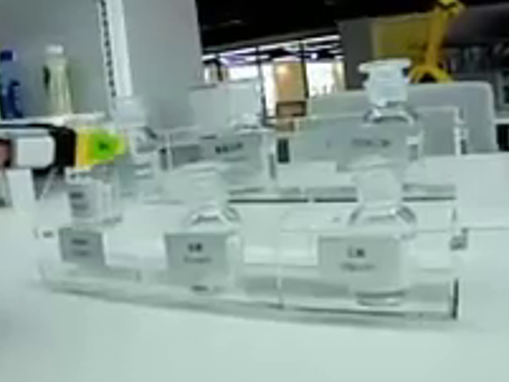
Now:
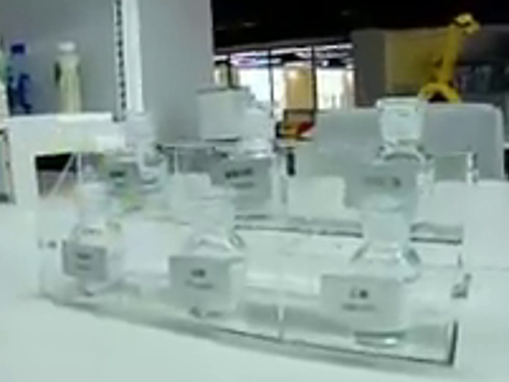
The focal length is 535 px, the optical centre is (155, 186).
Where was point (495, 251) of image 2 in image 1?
[490, 212]
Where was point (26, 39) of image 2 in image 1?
[13, 45]
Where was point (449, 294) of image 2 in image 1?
[447, 248]
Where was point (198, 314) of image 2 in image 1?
[198, 291]
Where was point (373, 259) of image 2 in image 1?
[368, 218]
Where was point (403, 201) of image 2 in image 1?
[394, 159]
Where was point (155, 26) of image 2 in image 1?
[142, 28]
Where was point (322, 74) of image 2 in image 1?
[312, 67]
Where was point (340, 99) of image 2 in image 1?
[331, 88]
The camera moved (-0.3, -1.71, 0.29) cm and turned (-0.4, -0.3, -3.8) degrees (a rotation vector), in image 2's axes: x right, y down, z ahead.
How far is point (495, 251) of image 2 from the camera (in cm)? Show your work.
Match in image 1: (490, 212)
Lens distortion: too large to triangulate
Depth ≈ 47.8 cm
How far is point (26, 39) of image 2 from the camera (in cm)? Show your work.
Match in image 1: (13, 45)
Lens distortion: too large to triangulate
Depth ≈ 138.5 cm
